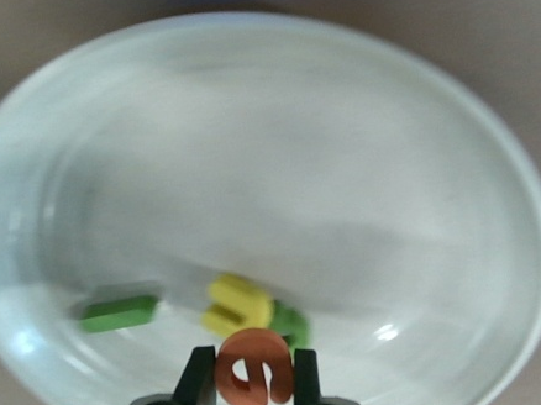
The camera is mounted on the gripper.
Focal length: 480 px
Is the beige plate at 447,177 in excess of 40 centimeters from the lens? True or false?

false

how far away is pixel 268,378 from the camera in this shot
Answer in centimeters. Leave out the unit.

15.6

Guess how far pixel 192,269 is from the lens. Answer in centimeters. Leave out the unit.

18.6

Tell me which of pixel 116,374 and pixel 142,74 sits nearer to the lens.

pixel 142,74

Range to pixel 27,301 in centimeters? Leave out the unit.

18.3

